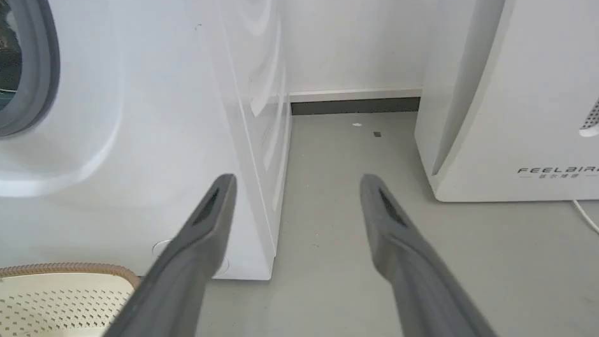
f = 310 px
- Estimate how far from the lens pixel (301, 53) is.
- roughly 770 mm
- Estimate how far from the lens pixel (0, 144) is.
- roughly 354 mm
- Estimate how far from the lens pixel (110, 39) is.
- roughly 258 mm
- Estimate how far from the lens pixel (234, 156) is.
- roughly 319 mm
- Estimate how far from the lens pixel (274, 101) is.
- roughly 567 mm
